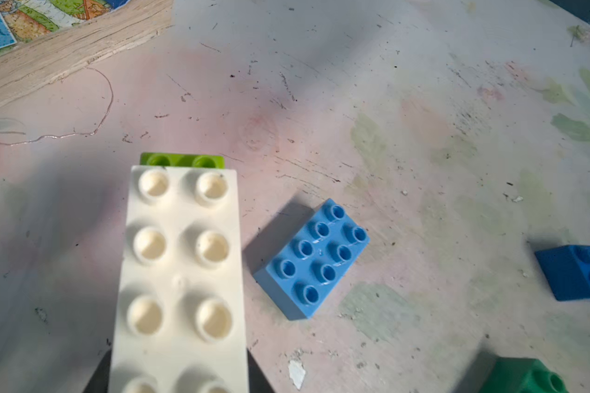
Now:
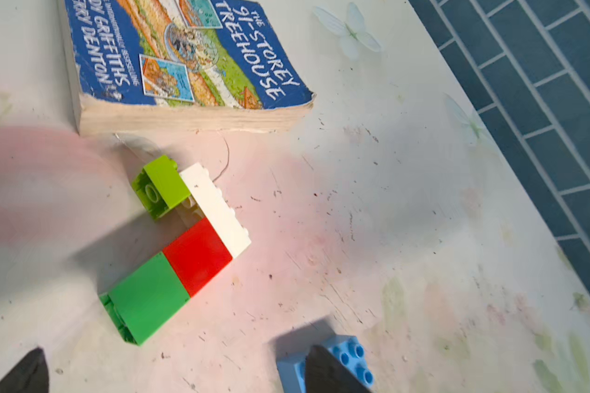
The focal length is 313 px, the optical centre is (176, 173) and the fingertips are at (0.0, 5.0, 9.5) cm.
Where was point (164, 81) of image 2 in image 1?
out of view
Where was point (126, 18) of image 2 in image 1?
out of view
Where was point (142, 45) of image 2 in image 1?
out of view
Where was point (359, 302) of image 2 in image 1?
[327, 162]
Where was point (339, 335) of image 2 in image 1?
[316, 207]
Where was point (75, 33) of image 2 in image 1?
out of view
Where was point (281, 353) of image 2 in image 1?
[255, 263]
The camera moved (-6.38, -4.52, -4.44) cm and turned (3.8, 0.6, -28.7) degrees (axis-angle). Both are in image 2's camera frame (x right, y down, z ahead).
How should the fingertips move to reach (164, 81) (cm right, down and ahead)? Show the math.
Same point in image 1: out of view, so can't triangulate
Depth ≈ 22.8 cm
Right of the camera ≈ -0.9 cm
Down from the camera ≈ -6.2 cm
Offset = (right, down, depth) - fingertips = (-0.9, -6.2, 22.8) - (0.0, 5.0, 9.5) = (-0.9, -11.2, 13.3) cm
Is that point where the fingertips would close? no
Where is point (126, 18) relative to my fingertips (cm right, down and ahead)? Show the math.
Same point in image 1: out of view, so can't triangulate
Depth ≈ 24.3 cm
Right of the camera ≈ -3.9 cm
Down from the camera ≈ -11.3 cm
Offset = (right, down, depth) - fingertips = (-3.9, -11.3, 24.3) - (0.0, 5.0, 9.5) = (-3.9, -16.3, 14.8) cm
Is that point where the fingertips would close? no
